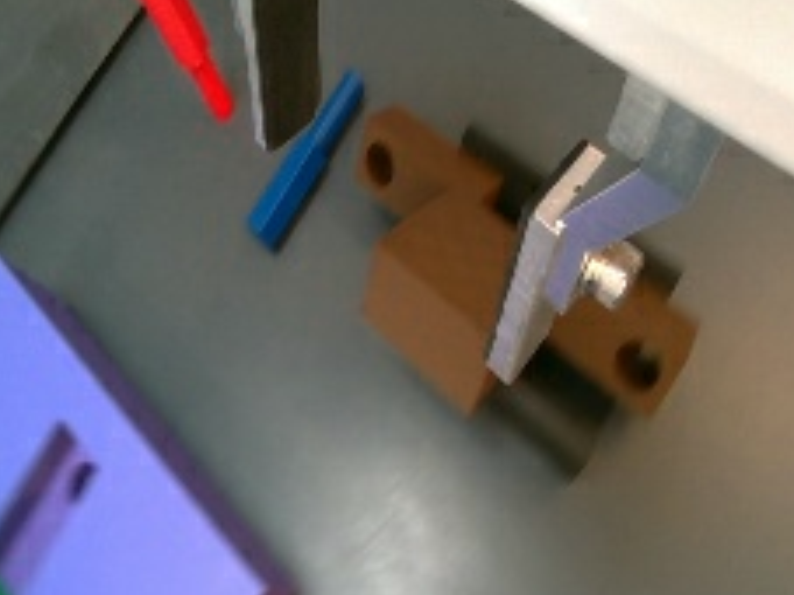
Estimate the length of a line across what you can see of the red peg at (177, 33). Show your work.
Physical span ≈ 1.9 cm
Edge pixels: (166, 39), (198, 24)
Span in the image = sqrt((198 - 166)^2 + (39 - 24)^2) = 35 px
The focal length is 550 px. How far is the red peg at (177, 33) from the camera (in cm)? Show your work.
Depth = focal length * physical span / span in the image = 550 * 1.9 / 35 = 29.9 cm
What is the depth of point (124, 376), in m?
0.34
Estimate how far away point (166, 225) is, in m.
0.37
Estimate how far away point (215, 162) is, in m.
0.38
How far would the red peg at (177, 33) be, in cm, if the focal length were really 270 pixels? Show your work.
Depth = focal length * physical span / span in the image = 270 * 1.9 / 35 = 14.7 cm
